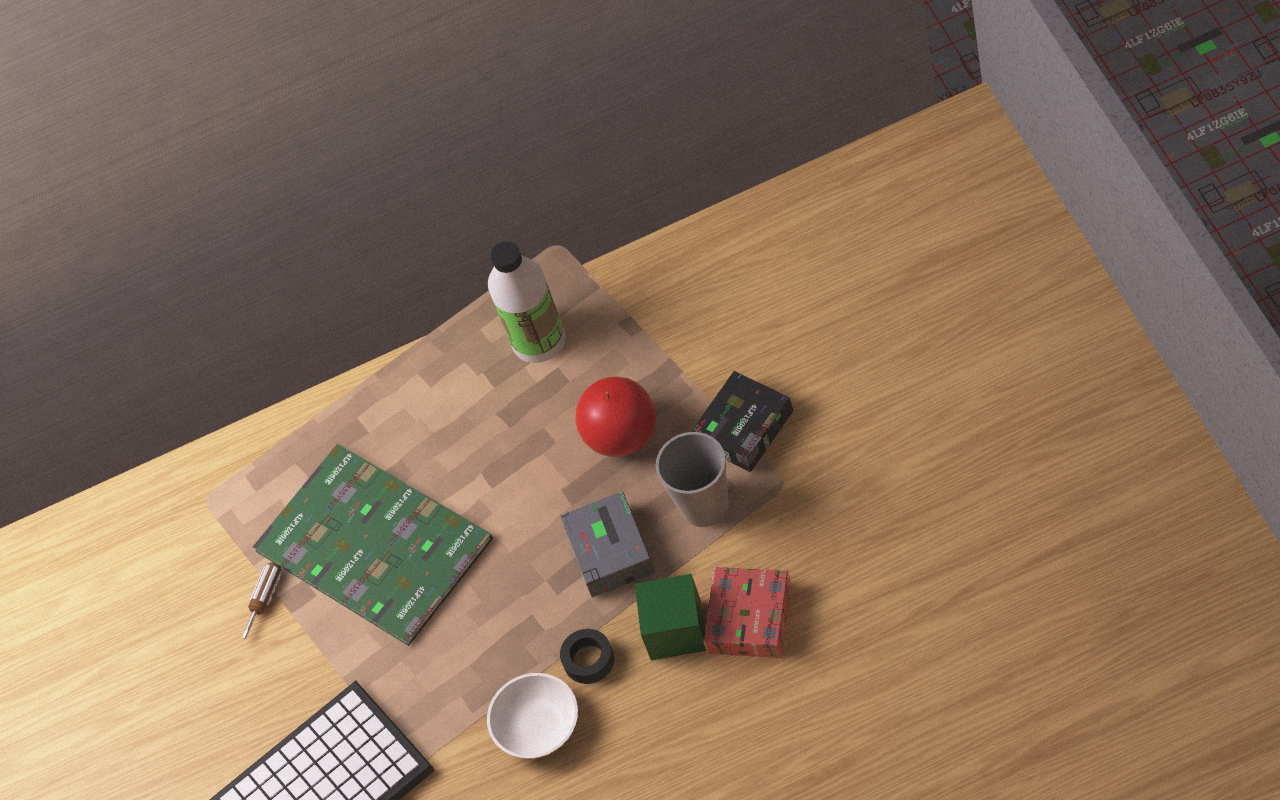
1. In three-dimensional space, how far apart are the book seen at (373, 543) and the bottle seen at (525, 304)?
A. 0.29 m
B. 0.14 m
C. 0.07 m
A
2. Distance of pixel (871, 16) from the lens?
A. 1.74 m
B. 3.41 m
B
3. Is pixel (1264, 181) farther from the camera than the book seen at (373, 543), or is it the other way around?
A. pixel (1264, 181)
B. the book seen at (373, 543)
A
4. What distance separates the cup seen at (695, 477) from the camera?
A. 1.78 m
B. 1.06 m
C. 2.98 m
C
5. Work out how far the bottle seen at (525, 304) is from the camera's viewpoint.
A. 4.99 m
B. 3.02 m
B
